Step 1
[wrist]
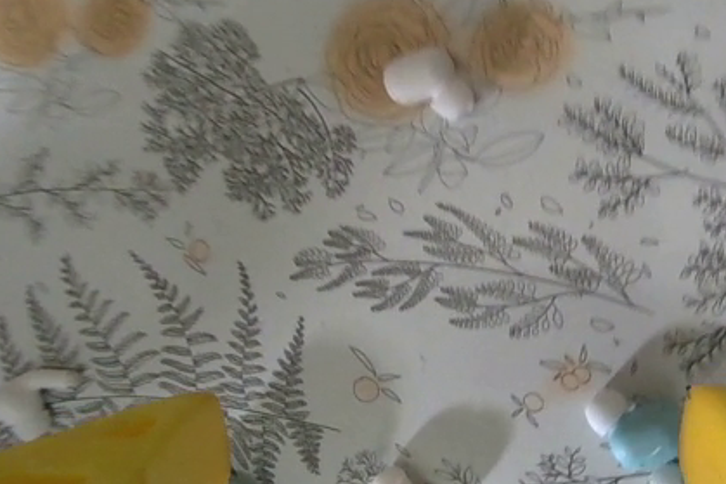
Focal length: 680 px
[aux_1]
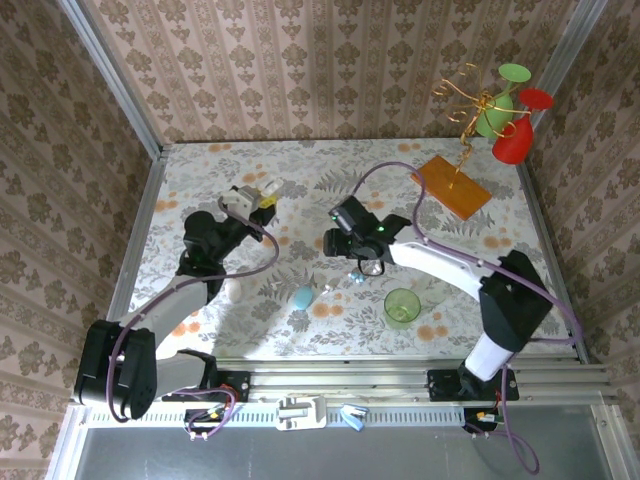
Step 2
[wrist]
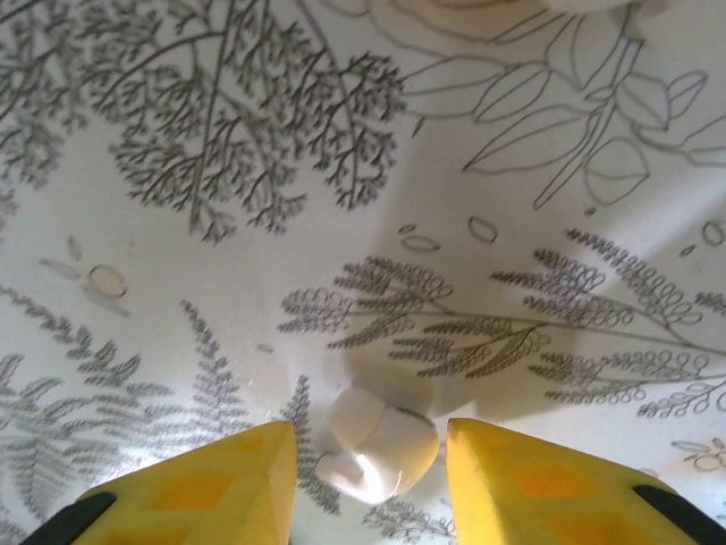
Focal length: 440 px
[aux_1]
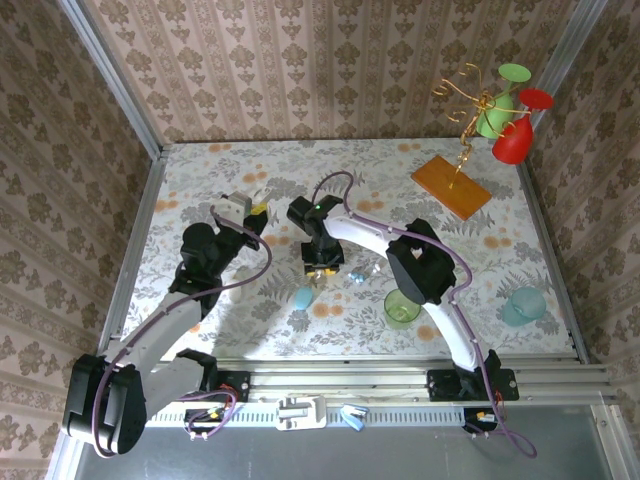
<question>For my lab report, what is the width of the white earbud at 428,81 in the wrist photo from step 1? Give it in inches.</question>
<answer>0.7 inches</answer>
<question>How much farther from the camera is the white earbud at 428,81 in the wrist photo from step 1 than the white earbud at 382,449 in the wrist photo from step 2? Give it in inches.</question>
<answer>4.3 inches</answer>
